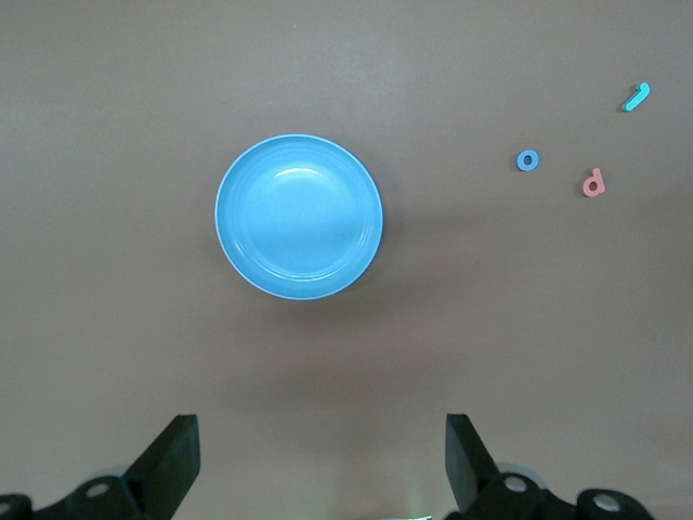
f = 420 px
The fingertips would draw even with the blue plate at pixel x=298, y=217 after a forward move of 14.1 inches.
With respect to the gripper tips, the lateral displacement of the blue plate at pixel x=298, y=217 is 2.1 inches to the left.
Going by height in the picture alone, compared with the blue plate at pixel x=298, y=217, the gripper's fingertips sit lower.
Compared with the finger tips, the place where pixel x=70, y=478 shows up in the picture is lower.
